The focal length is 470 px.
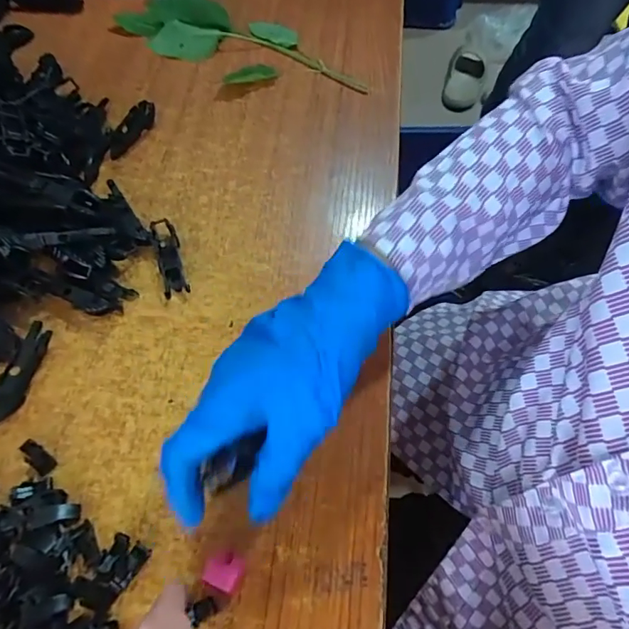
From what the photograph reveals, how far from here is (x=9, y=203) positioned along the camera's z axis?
382mm

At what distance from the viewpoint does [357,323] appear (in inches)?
10.13

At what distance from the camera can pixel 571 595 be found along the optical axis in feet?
0.871

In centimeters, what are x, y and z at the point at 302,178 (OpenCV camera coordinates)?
(-1.2, -13.1, 44.4)

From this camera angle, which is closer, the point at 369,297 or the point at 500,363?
the point at 369,297

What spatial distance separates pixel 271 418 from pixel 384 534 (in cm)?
12.3

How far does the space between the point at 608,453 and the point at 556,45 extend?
762 millimetres

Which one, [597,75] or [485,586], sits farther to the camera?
[485,586]

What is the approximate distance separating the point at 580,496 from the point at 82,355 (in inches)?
13.51

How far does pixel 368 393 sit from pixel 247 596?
0.479 ft

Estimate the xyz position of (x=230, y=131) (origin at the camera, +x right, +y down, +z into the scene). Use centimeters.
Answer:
(-8.5, -18.9, 47.5)

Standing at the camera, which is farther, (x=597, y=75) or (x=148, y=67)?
(x=148, y=67)

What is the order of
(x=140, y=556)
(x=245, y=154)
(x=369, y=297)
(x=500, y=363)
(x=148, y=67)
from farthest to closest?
1. (x=148, y=67)
2. (x=245, y=154)
3. (x=500, y=363)
4. (x=140, y=556)
5. (x=369, y=297)

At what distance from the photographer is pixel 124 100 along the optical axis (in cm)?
49.6

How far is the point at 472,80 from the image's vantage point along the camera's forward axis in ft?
4.104

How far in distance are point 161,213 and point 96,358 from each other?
0.460ft

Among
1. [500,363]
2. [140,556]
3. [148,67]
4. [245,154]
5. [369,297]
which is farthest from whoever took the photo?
[148,67]

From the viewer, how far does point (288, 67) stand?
0.504 meters

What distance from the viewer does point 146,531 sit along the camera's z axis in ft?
1.052

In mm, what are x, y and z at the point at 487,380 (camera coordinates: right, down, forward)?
(148, 56, 401)

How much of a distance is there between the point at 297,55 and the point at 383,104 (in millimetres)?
123

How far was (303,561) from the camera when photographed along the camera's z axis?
1.015ft

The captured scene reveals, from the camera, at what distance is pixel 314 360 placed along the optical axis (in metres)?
0.251
